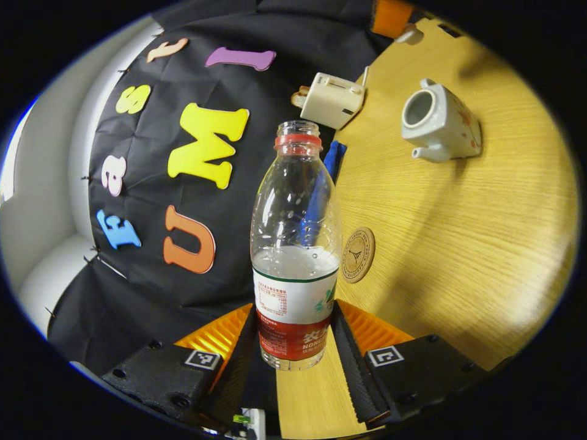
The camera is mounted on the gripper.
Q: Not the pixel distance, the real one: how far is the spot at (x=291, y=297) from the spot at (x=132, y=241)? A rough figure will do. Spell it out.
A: ninety-seven centimetres
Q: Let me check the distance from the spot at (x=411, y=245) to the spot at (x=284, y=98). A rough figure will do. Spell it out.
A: sixty-four centimetres
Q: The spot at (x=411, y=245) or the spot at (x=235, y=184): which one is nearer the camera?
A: the spot at (x=411, y=245)
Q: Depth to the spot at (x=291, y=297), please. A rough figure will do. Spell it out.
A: ten centimetres
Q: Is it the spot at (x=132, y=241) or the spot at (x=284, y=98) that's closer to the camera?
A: the spot at (x=284, y=98)
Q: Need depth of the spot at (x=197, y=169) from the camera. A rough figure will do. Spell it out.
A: sixty-one centimetres
